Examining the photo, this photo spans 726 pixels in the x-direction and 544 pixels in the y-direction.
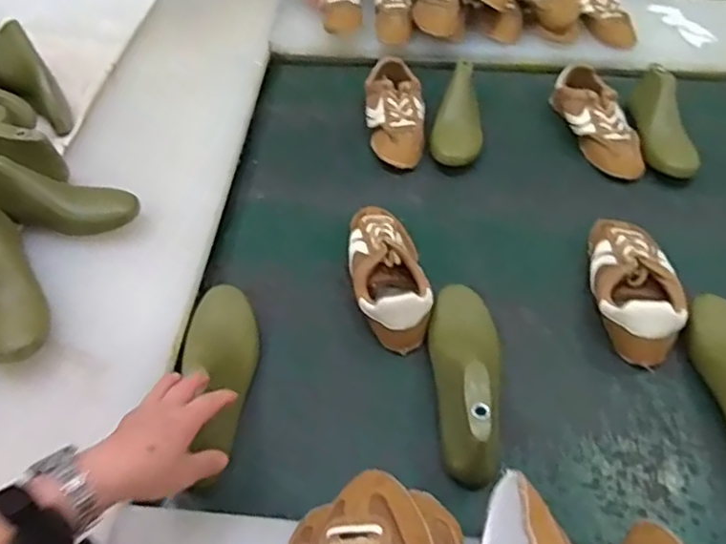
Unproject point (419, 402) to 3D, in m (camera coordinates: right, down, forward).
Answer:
(0.061, 0.141, 0.687)

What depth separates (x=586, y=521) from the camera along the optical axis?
0.586 meters

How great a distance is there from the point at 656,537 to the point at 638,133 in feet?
2.172

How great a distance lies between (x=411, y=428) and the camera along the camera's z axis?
0.671m

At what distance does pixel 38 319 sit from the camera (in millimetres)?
621

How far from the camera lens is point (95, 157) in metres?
0.890

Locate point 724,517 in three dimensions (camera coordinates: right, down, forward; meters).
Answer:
(0.327, 0.223, 0.591)

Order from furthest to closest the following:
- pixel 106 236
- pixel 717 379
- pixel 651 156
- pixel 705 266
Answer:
pixel 651 156
pixel 705 266
pixel 106 236
pixel 717 379

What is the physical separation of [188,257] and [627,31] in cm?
86.9

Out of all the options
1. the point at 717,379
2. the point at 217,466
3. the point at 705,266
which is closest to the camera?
the point at 217,466

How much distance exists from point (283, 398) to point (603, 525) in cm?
32.4

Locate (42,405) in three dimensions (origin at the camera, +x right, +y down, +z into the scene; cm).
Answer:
(-31.2, 13.0, 59.5)

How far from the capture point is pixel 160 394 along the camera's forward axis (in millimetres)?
503

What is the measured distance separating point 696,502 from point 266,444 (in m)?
0.409

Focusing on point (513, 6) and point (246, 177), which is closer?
point (246, 177)

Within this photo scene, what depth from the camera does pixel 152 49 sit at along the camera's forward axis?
3.641 ft

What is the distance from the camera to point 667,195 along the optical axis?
0.918m

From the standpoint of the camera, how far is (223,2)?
47.84 inches

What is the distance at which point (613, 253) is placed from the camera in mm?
767

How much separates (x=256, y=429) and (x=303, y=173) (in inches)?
16.35

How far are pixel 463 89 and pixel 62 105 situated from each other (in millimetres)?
592

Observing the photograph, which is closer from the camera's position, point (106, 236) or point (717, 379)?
point (717, 379)
